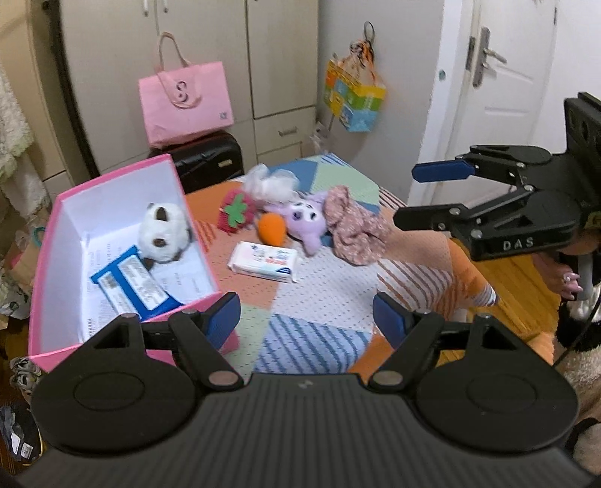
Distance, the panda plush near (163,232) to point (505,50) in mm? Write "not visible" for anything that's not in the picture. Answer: 1172
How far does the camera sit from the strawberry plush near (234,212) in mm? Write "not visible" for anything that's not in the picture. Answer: 397
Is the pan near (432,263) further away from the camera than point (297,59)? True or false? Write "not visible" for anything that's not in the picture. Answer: not visible
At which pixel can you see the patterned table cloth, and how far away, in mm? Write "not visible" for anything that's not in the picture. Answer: (318,300), 333 millimetres
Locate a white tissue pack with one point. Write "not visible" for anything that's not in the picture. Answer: (262,260)
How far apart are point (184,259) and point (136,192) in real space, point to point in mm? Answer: 141
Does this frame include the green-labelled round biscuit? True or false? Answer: false
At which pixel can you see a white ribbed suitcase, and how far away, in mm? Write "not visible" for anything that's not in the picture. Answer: not visible
